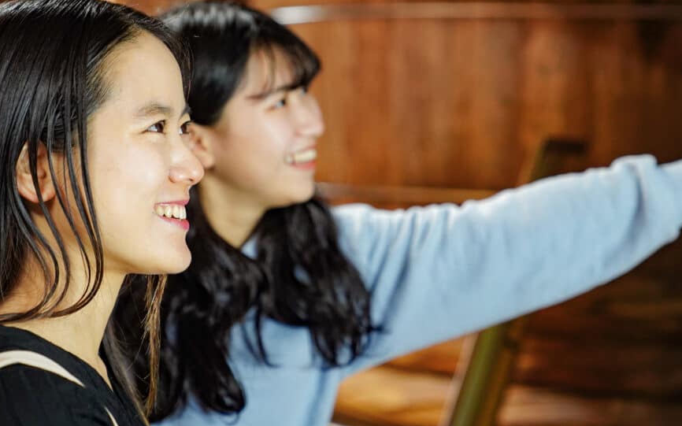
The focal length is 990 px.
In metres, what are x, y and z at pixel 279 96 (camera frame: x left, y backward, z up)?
(0.10, -1.57, 0.18)

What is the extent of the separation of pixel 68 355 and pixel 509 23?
218cm

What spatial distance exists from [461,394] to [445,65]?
121 cm

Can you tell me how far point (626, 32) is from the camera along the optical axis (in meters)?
2.78

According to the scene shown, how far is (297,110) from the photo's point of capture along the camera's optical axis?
62.0 inches

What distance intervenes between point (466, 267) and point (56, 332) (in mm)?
749

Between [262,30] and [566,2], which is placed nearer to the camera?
[262,30]

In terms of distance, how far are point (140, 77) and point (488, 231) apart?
734mm

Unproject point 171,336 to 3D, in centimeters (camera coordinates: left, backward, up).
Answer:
(26, -154, -19)

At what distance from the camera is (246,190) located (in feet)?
5.20

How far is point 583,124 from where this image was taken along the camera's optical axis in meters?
2.83

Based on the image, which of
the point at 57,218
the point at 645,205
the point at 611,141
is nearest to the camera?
the point at 57,218

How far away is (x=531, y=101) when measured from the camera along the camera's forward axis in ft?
9.47

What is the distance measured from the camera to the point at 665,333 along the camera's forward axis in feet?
9.21

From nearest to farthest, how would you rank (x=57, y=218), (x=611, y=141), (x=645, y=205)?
1. (x=57, y=218)
2. (x=645, y=205)
3. (x=611, y=141)

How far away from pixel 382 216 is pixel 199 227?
331 millimetres

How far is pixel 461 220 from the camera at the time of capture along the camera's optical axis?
5.32 feet

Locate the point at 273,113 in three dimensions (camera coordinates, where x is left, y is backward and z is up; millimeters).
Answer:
(106, -1562, 156)

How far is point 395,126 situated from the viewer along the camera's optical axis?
3.08 meters

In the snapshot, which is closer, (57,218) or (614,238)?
(57,218)

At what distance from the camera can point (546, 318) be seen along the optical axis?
2918mm

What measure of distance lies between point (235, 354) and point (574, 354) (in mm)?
1573

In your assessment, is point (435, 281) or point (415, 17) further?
point (415, 17)
